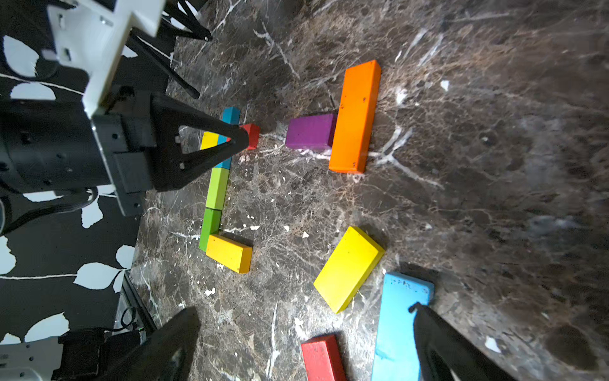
- Lateral shift needed to align the end effector with the loose yellow bar at (349, 267) in mm?
- Around 37 millimetres right.
- How far forward of the tool tip is the cyan bar at (398, 326), along the tool axis in mm?
- Around 27 millimetres forward.
- What side-to-side motion aligns the claw with the cyan bar at (398, 326) in mm?
- 63 millimetres right, more or less.
- Should you shift left or right to be lined up with the red-orange bar at (321, 357)?
- For the red-orange bar at (321, 357), it's right.
- What's the depth to the red-orange bar at (321, 357) in mm?
- 174 millimetres.
- Along the tool's up/down axis, how far is the red-orange bar at (321, 357) from the gripper's pointing line in mm?
- 100 millimetres down in the tool frame.
- How far into the scene is the loose yellow bar at (349, 267), counting from the camera in mm?
- Approximately 168 millimetres.
- Should the gripper go up or down in the onboard camera view so it's aimed squarely at the cyan bar at (398, 326)?
- Down.
